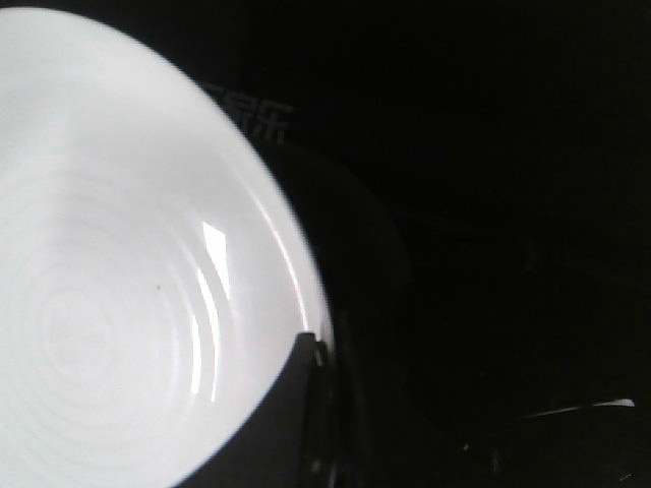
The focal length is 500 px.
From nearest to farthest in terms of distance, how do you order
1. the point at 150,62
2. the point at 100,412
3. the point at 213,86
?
the point at 150,62 → the point at 100,412 → the point at 213,86

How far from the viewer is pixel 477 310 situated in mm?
153

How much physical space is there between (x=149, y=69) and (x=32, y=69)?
0.107ft

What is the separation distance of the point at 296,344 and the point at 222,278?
0.04m

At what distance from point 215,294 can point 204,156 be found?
0.04 meters

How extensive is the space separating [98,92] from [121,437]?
0.09 meters

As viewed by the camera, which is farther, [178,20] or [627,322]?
[178,20]

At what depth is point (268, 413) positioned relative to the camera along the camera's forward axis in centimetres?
7.3

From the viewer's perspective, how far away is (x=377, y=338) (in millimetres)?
85

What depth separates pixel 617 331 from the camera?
141mm

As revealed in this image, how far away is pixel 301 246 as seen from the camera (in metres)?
0.12

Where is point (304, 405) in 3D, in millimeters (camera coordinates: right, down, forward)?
(-4, 26, 75)

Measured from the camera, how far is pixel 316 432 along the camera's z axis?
0.07m

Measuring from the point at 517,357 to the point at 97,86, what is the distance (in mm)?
137

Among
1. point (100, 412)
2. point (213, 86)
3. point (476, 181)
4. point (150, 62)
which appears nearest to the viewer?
point (150, 62)

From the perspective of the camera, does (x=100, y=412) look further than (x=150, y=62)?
Yes

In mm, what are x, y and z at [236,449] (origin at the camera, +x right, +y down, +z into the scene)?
(-12, 28, 64)

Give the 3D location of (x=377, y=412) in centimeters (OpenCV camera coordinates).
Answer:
(0.7, 2.5, 7.0)

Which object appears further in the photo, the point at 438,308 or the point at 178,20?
the point at 178,20

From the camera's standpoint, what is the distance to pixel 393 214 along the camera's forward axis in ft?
0.53

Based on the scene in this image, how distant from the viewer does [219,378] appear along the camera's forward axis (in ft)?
0.44

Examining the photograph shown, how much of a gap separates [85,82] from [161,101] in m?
0.02

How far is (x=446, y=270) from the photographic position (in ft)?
0.54
